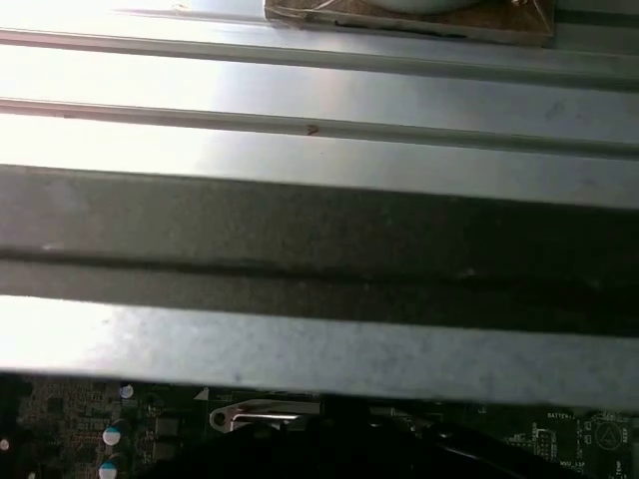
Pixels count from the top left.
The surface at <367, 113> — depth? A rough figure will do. Approx. 22cm.
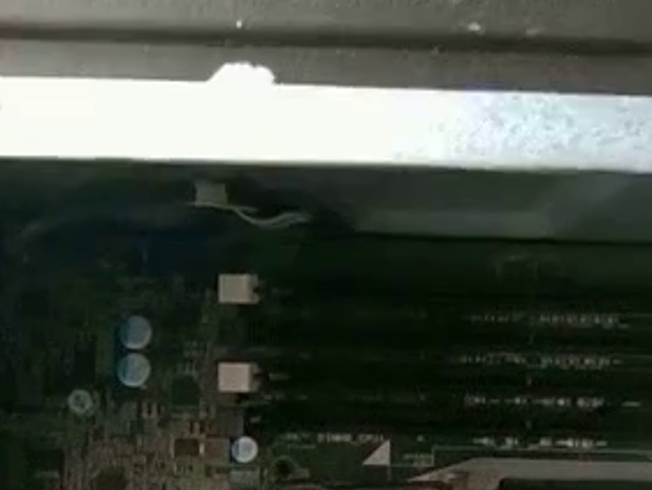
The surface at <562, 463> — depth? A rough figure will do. Approx. 22cm.
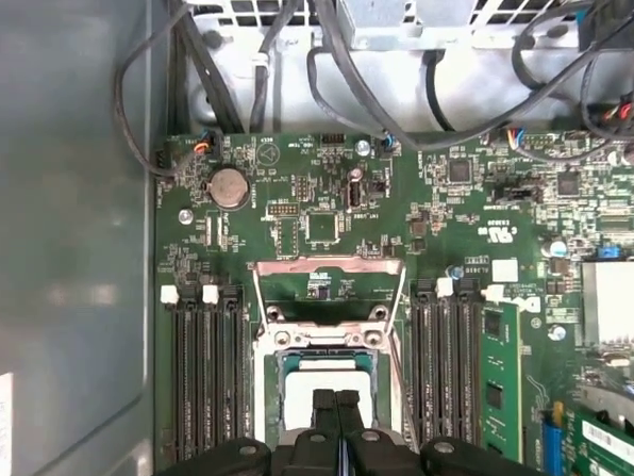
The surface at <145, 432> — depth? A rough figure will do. Approx. 21cm.
